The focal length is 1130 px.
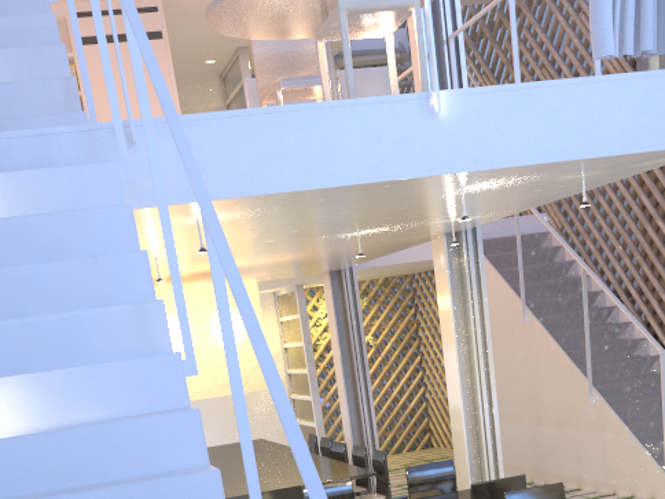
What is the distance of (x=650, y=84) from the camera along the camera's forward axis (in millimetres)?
2946

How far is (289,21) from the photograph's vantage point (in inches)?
139

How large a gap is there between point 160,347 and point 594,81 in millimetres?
1276

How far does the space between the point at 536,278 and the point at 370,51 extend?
8.20 ft

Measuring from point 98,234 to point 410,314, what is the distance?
653cm

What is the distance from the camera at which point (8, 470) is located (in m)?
1.87

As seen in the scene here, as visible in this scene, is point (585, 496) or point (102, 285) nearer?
point (102, 285)

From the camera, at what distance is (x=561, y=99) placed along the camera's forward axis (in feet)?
9.48

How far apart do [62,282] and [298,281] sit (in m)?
5.01

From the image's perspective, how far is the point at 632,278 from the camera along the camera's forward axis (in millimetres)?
6419

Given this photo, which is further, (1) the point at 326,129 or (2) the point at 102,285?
(1) the point at 326,129

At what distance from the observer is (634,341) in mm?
6116

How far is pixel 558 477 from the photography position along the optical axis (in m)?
6.03

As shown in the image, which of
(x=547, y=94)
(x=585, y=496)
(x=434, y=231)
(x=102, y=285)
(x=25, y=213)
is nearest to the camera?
(x=102, y=285)

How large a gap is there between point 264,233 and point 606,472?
269 centimetres

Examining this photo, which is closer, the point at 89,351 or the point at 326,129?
the point at 89,351

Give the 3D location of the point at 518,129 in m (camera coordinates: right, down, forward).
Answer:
(0.42, -0.24, 2.86)

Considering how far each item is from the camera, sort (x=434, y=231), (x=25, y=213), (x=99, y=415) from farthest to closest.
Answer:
(x=434, y=231)
(x=25, y=213)
(x=99, y=415)

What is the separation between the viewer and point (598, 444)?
566cm

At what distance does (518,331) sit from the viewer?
6342 mm

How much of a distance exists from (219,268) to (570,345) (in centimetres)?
469

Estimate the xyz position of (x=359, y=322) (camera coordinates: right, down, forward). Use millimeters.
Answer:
(142, 373, 6578)

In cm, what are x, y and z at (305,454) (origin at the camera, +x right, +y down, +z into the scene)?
(-3, 21, 129)
